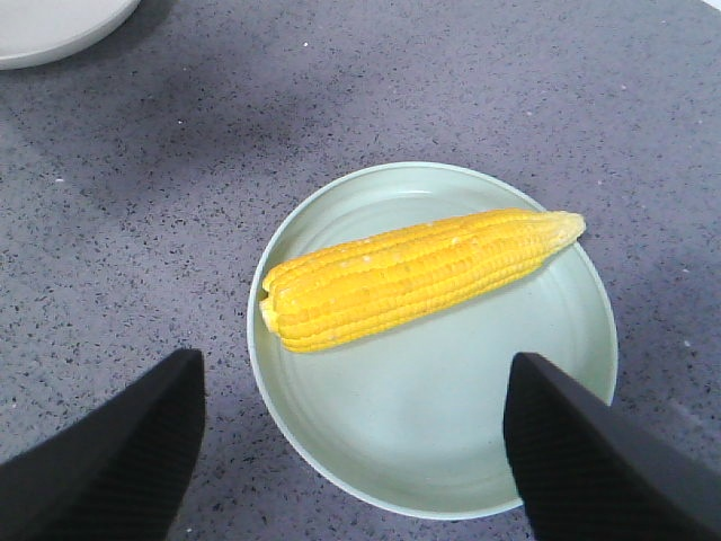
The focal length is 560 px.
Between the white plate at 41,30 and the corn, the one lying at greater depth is the white plate.
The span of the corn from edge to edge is 2 inches.
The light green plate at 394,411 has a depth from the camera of 11 inches.
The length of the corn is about 7 inches.
